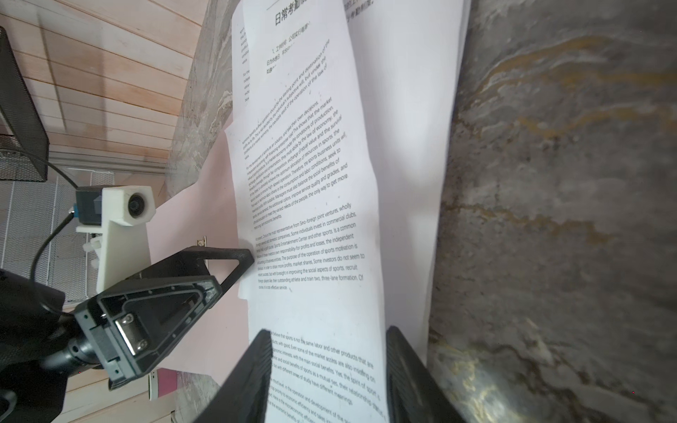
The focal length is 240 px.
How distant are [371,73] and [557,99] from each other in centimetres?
7.8

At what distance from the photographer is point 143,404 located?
2.202 ft

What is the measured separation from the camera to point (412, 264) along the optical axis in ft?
0.364

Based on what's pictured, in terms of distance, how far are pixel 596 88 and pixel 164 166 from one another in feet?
3.401

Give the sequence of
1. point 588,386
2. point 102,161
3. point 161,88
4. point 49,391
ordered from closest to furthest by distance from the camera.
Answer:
point 588,386
point 49,391
point 161,88
point 102,161

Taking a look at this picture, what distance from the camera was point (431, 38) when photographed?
10.3 cm

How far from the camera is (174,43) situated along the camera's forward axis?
0.476m

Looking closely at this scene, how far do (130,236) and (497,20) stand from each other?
0.933ft

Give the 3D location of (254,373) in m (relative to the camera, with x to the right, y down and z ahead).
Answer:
(-0.021, 0.047, 0.072)

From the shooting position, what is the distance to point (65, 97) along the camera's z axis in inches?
21.36

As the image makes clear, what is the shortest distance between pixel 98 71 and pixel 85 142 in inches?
11.66

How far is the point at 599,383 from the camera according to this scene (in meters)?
0.068

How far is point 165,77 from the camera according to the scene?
54.3 cm

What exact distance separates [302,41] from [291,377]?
239 mm

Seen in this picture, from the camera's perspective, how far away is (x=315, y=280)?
0.162 metres

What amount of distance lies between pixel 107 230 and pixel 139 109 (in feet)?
1.887

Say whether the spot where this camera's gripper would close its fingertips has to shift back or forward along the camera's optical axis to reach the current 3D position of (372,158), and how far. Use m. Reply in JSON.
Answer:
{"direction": "forward", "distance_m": 0.030}

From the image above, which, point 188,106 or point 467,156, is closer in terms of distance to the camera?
point 467,156

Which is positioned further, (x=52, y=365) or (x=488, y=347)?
(x=52, y=365)

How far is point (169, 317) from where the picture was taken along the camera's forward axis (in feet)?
0.604

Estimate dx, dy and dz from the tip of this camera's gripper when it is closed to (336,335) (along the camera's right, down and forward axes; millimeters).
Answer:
(10, 25, 53)

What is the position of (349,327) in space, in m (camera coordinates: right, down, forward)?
(0.016, 0.066, 0.139)

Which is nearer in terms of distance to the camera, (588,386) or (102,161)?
(588,386)

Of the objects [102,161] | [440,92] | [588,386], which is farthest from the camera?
[102,161]

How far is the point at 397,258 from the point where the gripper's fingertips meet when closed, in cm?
5.2

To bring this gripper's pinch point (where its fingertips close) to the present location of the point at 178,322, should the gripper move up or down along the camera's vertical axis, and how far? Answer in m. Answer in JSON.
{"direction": "down", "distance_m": 0.031}

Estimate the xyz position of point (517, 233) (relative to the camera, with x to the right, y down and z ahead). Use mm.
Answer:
(68, 8, 82)
